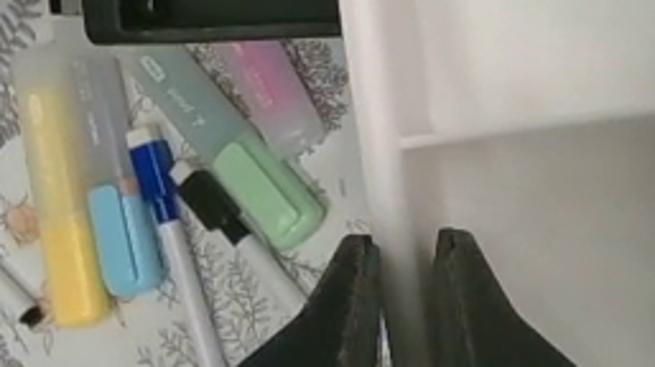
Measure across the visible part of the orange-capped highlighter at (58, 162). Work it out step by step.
Actual span: about 11.7 cm
Endpoints: (47, 45), (75, 324)
Apparent span = sqrt((75 - 47)^2 + (324 - 45)^2) = 280 px
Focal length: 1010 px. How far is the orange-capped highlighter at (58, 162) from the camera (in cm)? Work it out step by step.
Depth = focal length * actual span / apparent span = 1010 * 11.7 / 280 = 42.2 cm
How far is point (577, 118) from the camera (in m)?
0.158
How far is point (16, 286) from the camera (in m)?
0.433
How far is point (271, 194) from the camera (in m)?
0.383
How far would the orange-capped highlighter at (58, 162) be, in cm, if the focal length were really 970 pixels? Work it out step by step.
Depth = focal length * actual span / apparent span = 970 * 11.7 / 280 = 40.5 cm
